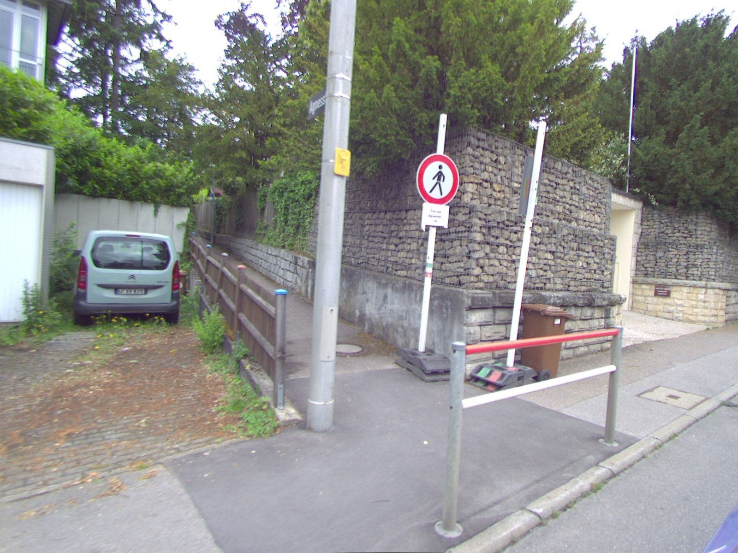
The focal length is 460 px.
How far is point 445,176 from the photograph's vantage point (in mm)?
5440

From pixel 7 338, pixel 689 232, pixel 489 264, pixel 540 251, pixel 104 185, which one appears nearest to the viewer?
pixel 489 264

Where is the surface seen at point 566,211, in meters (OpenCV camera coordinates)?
(3.19, -1.01, 7.22)

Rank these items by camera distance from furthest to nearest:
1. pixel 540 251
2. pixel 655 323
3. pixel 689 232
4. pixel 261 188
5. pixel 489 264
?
pixel 261 188 → pixel 689 232 → pixel 655 323 → pixel 540 251 → pixel 489 264

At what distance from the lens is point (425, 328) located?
601 centimetres

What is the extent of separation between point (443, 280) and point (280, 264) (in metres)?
7.40

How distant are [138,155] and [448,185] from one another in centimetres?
1164

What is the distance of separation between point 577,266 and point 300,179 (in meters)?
7.18

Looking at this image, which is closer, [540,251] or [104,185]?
[540,251]

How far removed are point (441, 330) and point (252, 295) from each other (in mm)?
2303

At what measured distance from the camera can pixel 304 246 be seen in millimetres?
11443

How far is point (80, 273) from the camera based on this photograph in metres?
8.38

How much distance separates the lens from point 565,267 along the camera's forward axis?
689cm

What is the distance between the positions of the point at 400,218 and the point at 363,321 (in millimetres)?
1802

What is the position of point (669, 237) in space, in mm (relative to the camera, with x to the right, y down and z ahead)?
(8520, -1076, 12559)

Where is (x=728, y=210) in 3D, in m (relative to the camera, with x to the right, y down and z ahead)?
(9.80, -1.74, 12.03)

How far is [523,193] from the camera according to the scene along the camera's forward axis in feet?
16.7

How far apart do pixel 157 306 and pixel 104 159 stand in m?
6.89

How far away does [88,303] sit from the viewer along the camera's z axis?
27.6 ft

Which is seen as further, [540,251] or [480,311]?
[540,251]

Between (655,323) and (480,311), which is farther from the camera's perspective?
(655,323)

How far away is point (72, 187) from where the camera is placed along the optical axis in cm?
1309

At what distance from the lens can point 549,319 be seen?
5.41m
